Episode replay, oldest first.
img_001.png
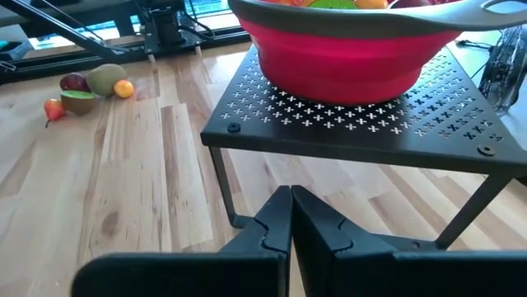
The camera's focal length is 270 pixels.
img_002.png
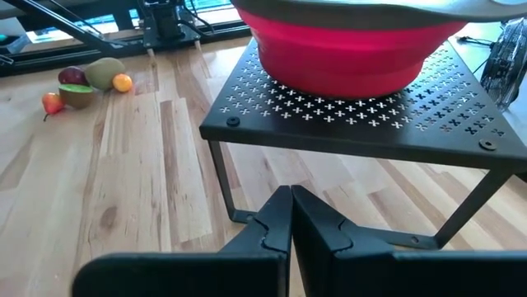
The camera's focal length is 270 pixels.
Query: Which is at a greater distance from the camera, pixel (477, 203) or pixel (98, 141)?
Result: pixel (98, 141)
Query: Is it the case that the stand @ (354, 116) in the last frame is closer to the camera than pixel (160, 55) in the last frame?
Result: yep
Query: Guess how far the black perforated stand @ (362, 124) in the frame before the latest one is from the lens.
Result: ~197 mm
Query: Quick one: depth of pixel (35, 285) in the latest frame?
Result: ~247 mm
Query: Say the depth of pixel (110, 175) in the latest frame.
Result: ~344 mm
